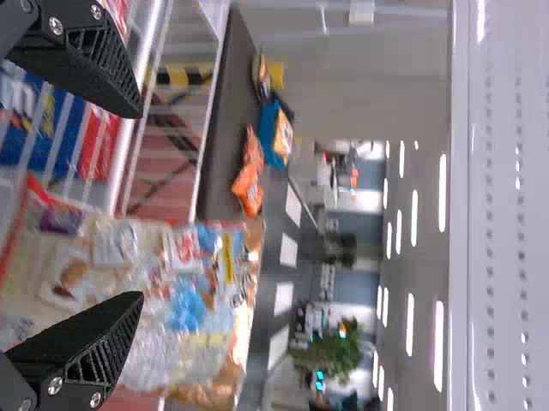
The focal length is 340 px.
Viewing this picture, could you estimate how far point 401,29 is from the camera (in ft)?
5.036

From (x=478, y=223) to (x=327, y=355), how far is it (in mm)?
7425

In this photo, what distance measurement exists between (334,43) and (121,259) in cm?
162.9

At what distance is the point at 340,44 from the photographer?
5.242 feet

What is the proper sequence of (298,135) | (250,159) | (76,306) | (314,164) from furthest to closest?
(314,164) > (298,135) > (250,159) > (76,306)

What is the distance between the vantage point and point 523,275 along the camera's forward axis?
272mm

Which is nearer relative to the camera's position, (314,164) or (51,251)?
(51,251)

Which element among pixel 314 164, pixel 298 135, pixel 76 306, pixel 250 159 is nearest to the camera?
pixel 76 306

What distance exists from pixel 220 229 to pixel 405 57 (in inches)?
61.46

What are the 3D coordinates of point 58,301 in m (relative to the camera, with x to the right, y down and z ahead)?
(-0.150, 0.067, 0.229)

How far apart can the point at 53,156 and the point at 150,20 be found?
0.202 m

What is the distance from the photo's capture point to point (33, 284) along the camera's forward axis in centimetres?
23.1

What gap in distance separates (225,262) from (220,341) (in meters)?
0.061

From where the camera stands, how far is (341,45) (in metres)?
1.597

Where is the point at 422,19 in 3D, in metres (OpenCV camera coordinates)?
(0.621, -0.799, 1.445)

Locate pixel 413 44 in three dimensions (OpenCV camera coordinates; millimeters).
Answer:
(613, -726, 1528)

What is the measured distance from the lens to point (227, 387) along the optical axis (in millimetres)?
258

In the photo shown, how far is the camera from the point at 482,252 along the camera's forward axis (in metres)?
0.280

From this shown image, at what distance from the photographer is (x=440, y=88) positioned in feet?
5.228

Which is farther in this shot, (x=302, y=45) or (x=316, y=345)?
(x=316, y=345)

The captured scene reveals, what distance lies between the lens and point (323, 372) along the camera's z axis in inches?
271.53

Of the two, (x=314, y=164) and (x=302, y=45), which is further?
(x=314, y=164)

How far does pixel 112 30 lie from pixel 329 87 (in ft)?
5.563
